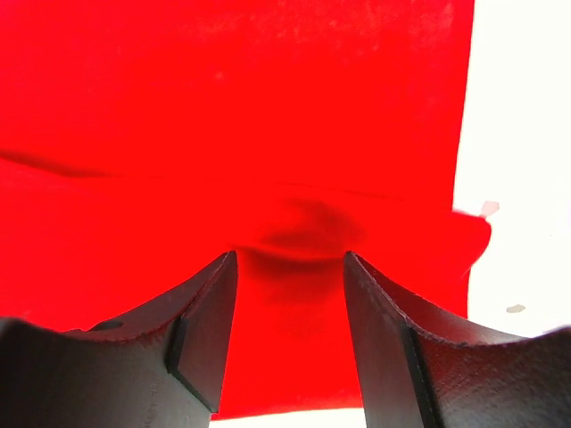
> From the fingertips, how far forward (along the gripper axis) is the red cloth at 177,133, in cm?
4.2
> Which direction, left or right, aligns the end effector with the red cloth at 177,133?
left
